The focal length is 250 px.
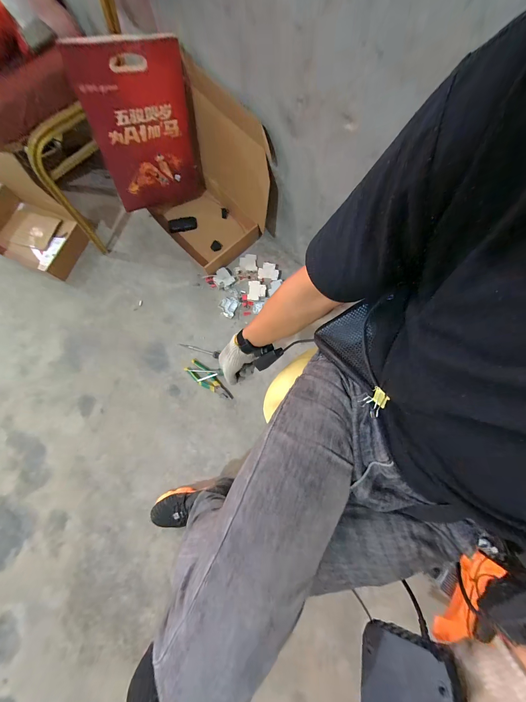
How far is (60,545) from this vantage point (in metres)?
0.73

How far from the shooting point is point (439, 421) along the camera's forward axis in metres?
0.26

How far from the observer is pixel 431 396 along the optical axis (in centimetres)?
25.9

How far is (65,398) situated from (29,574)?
51.9 cm

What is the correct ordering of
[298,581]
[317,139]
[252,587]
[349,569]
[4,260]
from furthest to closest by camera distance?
[4,260], [317,139], [349,569], [298,581], [252,587]

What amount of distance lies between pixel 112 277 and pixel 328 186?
0.86 metres

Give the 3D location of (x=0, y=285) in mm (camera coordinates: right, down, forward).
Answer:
(-943, -234, 885)

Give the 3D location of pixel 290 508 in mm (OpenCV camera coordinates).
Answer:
(29, 168, 263)

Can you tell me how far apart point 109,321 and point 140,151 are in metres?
0.58

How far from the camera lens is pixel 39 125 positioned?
2.263 ft

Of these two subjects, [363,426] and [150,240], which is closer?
[363,426]

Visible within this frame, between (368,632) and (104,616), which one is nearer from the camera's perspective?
(368,632)

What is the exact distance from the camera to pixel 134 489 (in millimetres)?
790

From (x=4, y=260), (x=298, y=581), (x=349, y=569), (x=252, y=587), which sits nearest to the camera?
(x=252, y=587)

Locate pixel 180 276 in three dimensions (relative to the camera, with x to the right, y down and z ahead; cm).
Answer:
(-32.8, -29.3, 97.6)

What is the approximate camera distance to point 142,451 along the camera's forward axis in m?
0.81

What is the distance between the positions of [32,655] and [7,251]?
136.2 cm

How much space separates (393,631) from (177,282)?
1042 millimetres

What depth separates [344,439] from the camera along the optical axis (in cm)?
31.2

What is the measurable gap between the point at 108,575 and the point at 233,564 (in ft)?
2.63

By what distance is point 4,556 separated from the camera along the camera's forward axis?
0.76 m

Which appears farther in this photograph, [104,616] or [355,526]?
[104,616]

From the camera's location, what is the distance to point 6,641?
2.370ft
